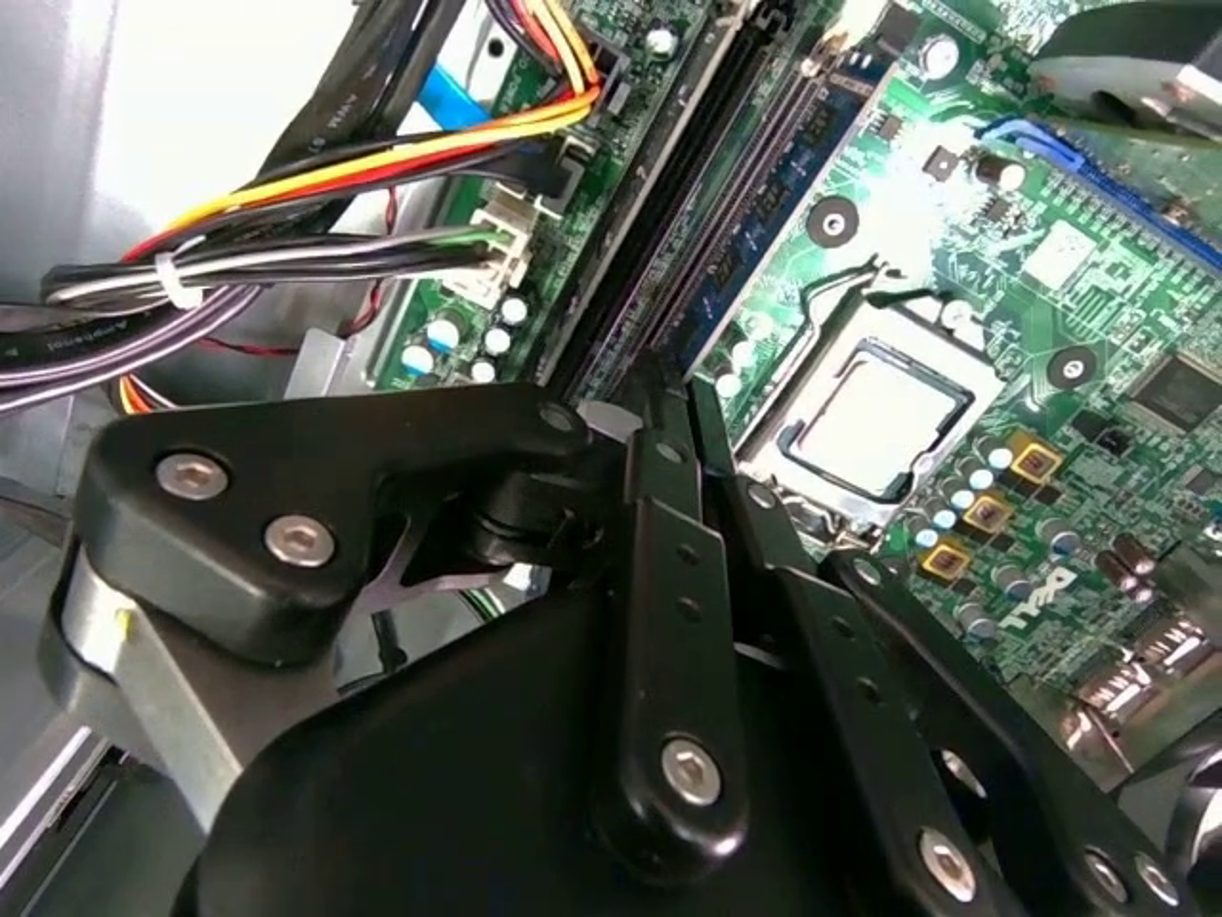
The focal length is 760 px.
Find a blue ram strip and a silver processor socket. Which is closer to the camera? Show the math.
Blue ram strip: at (1016, 132), depth ≈ 15.2 cm
Silver processor socket: at (881, 396), depth ≈ 19.0 cm
Depths: 15.2 < 19.0
Closer: blue ram strip
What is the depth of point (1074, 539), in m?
0.21
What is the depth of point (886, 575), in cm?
12.7
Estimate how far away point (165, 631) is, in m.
0.07
